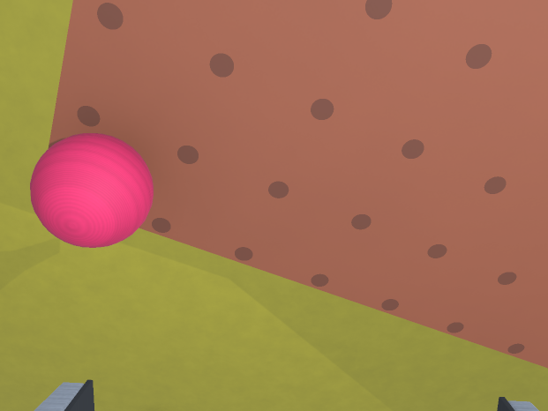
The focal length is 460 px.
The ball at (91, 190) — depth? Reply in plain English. Around 153 mm.
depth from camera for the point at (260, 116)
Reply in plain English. About 176 mm from the camera.
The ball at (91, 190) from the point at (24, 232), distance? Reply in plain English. Approximately 1251 mm.
